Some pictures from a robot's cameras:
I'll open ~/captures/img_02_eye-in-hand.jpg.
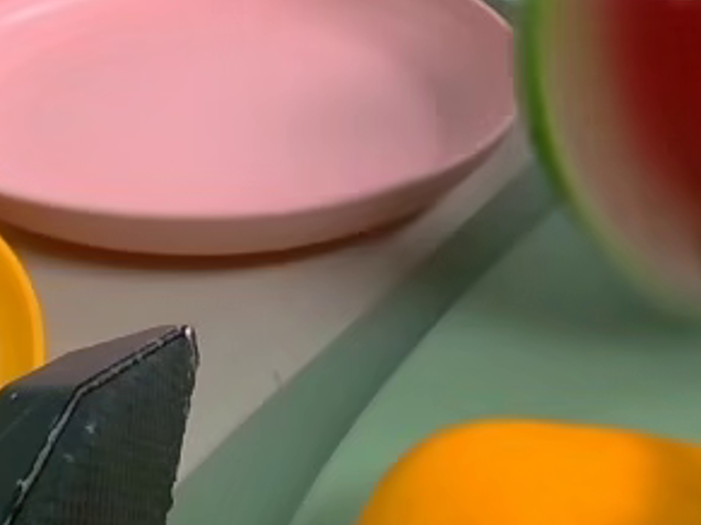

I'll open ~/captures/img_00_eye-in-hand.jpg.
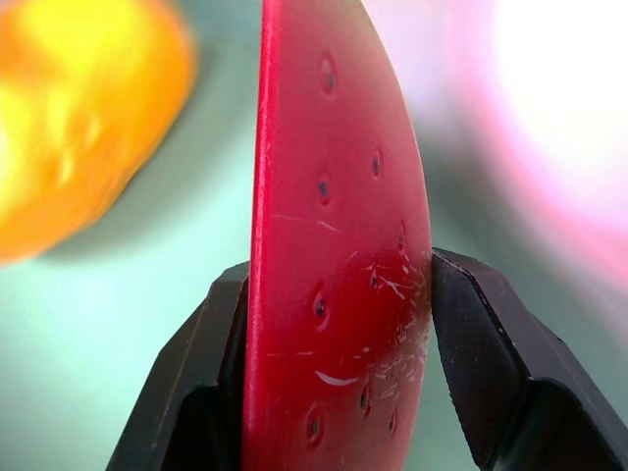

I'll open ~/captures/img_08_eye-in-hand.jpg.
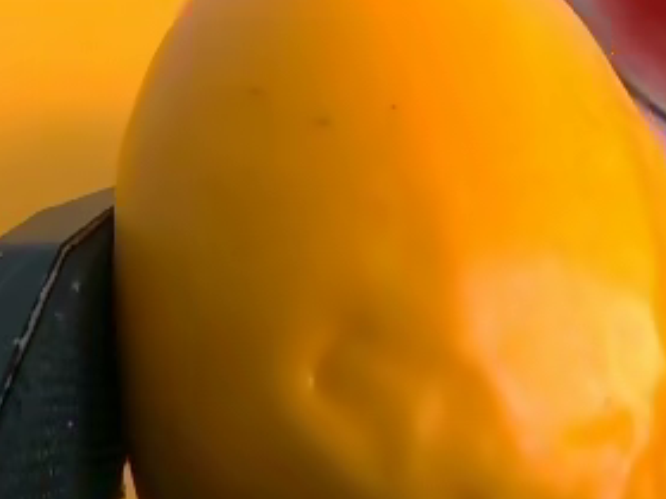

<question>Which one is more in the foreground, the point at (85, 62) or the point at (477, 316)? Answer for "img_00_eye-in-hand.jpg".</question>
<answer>point at (477, 316)</answer>
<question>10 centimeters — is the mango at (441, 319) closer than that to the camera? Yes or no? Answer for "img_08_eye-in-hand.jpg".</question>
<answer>Yes</answer>
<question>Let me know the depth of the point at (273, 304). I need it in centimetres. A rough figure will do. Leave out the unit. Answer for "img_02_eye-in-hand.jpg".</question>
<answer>23</answer>
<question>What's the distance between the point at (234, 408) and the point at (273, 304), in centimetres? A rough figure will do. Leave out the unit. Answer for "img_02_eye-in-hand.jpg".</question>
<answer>4</answer>
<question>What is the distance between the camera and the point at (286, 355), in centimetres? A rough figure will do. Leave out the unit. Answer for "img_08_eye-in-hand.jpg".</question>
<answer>7</answer>
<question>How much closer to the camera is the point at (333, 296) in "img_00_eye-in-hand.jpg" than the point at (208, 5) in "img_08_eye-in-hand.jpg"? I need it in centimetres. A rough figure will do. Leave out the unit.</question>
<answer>2</answer>
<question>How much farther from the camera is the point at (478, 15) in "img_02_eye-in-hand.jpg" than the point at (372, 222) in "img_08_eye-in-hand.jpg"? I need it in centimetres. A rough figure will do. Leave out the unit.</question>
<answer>27</answer>
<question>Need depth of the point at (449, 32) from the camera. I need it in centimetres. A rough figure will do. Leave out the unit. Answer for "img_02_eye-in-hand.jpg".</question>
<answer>34</answer>
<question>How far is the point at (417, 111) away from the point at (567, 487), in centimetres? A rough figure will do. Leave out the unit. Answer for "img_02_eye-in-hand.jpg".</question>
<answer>21</answer>
